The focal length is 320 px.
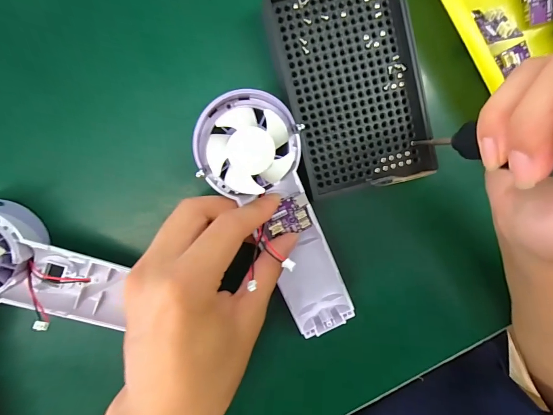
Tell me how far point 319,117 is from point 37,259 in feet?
0.673

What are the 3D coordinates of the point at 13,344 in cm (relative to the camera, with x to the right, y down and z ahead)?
(-20.0, 10.4, 24.0)

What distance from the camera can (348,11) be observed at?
21.0cm

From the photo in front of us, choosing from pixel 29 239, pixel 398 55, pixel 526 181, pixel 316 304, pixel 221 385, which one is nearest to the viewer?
pixel 526 181

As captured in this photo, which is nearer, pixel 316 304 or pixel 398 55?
pixel 398 55

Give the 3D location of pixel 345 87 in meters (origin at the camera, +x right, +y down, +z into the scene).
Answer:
(0.047, -0.081, 0.215)

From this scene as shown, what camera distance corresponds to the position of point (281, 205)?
0.677 feet

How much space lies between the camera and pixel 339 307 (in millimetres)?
239

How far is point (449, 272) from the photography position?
268 millimetres

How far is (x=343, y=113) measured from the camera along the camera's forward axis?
0.217 m

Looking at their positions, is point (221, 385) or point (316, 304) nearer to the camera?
point (221, 385)

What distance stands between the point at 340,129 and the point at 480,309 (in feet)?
0.621

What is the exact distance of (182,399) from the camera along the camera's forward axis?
15.7 centimetres

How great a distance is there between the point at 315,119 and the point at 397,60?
2.71 inches

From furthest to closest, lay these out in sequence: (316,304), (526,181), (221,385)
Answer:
(316,304) > (221,385) > (526,181)

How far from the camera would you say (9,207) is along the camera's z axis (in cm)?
20.1

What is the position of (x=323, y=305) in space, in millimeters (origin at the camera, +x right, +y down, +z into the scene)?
(36, 75, 242)

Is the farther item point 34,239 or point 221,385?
point 34,239

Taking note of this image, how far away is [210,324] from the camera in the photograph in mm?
149

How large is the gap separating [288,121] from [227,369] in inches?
5.61

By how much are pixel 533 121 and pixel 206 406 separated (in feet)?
0.633

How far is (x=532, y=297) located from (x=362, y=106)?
0.545ft

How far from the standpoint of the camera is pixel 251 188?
183 millimetres
